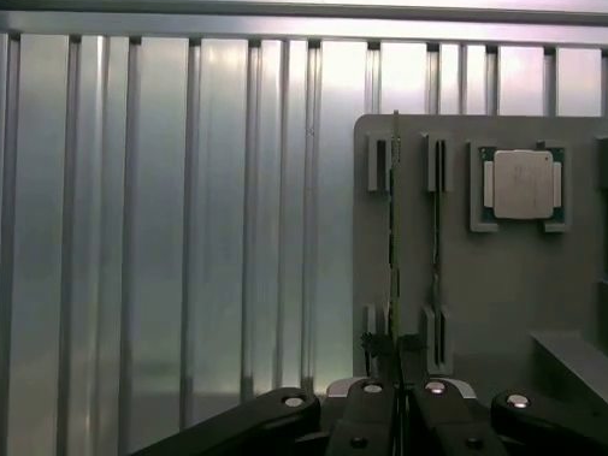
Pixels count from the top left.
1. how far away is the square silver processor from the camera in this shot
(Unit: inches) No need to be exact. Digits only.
12
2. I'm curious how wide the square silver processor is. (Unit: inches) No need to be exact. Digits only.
2
